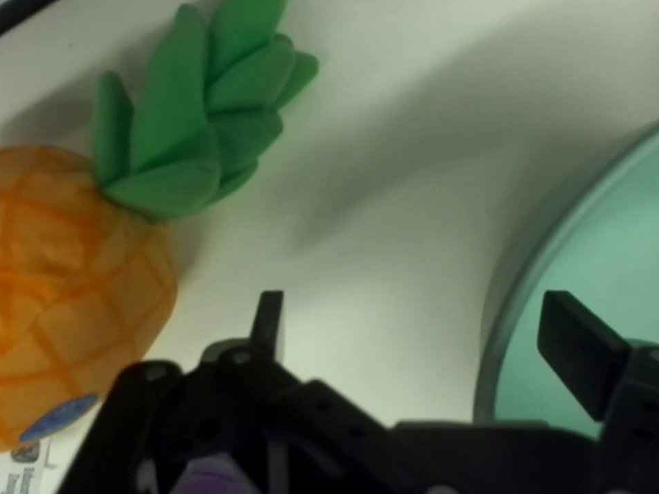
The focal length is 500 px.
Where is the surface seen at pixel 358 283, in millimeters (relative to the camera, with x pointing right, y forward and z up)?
(12, 202, -15)

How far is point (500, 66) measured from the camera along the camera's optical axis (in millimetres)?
179

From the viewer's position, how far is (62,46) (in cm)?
16.9

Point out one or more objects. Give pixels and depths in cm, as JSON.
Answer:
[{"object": "plush pineapple", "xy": [20, 294], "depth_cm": 12.2}]

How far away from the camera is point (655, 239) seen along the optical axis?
20.3cm

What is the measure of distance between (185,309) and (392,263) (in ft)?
0.28

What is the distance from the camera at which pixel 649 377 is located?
10.7 centimetres

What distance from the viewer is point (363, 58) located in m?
0.17

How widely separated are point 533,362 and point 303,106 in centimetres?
13.7

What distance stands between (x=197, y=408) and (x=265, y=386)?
0.067ft

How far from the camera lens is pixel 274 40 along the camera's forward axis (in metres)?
0.14

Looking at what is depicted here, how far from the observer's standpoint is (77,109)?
6.91 inches

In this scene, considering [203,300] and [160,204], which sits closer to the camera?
[160,204]

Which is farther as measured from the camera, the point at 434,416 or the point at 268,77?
the point at 434,416

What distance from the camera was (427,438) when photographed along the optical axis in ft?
0.30

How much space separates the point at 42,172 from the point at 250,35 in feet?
0.22

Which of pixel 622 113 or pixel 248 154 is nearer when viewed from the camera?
pixel 248 154

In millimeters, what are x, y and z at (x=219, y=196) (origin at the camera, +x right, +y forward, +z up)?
(-35, 157, 16)
